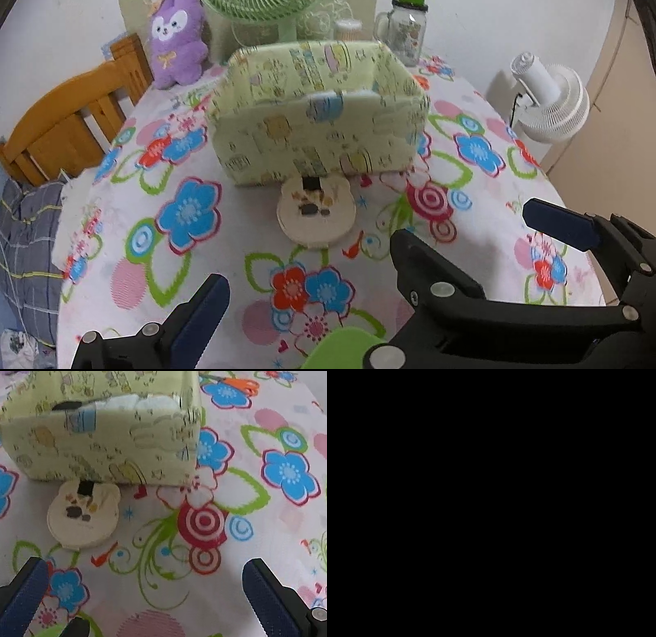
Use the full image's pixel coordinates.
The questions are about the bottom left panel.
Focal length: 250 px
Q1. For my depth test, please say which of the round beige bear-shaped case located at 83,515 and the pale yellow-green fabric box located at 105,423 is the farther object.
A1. round beige bear-shaped case

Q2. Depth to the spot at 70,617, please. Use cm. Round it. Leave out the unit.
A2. 19

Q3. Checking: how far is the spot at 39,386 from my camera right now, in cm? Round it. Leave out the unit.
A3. 26

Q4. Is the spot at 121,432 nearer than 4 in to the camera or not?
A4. No

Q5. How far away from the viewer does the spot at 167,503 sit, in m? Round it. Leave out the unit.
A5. 0.26

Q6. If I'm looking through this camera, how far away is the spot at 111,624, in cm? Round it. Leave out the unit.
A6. 19

